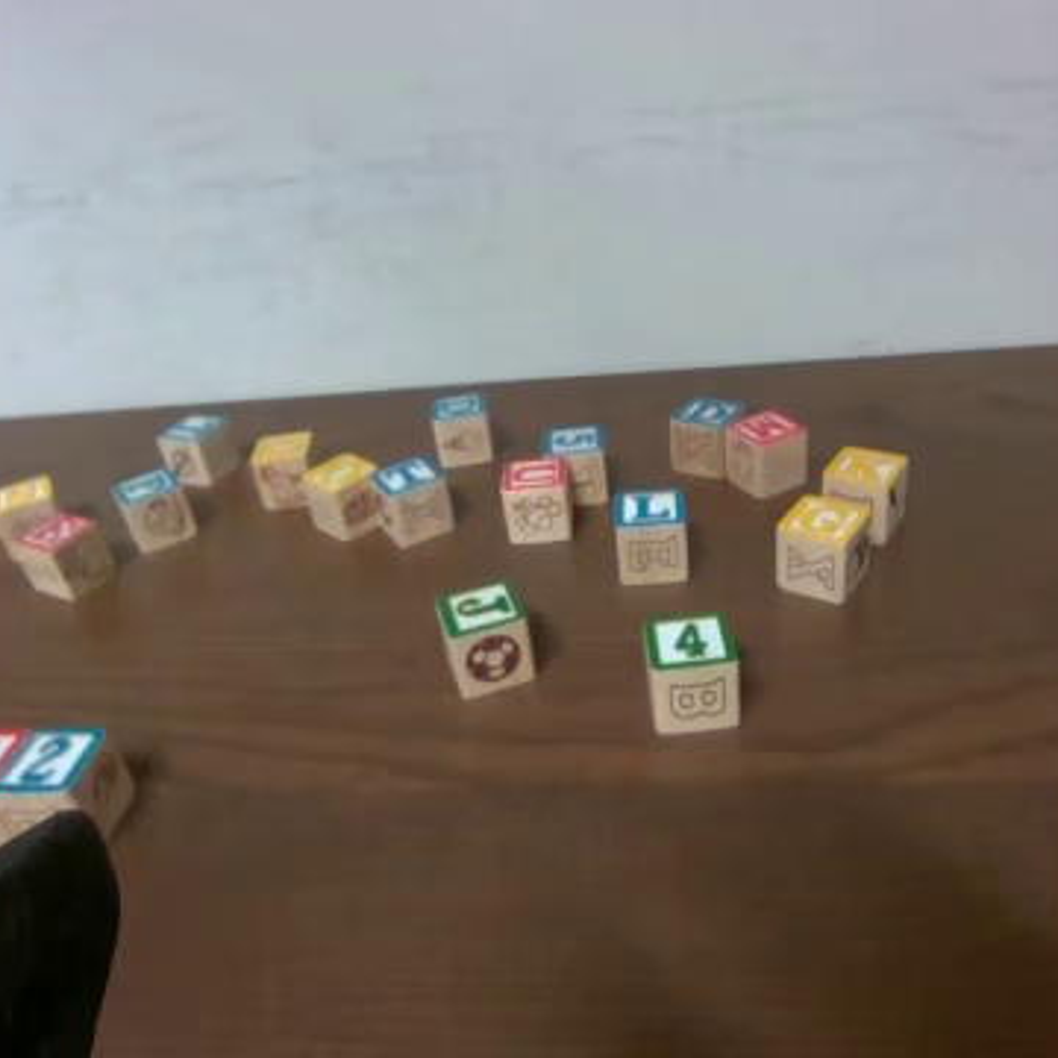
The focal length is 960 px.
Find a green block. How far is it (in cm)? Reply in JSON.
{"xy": [489, 636], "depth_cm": 35.9}
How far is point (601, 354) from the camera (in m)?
0.613
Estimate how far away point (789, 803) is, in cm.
30.7
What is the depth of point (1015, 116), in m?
0.523
